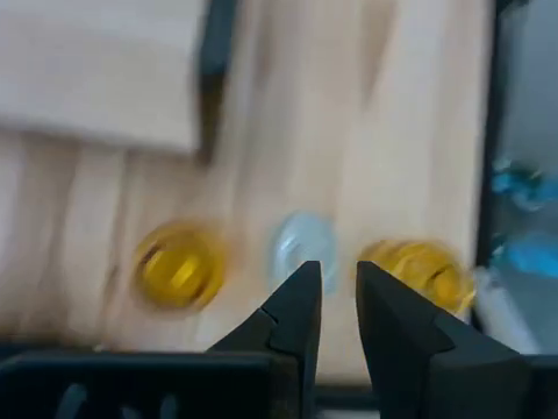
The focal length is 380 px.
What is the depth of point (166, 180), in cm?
30.0
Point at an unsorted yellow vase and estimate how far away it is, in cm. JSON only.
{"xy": [180, 254], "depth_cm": 29.7}
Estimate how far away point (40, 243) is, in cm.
27.4
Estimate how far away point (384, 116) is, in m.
0.352
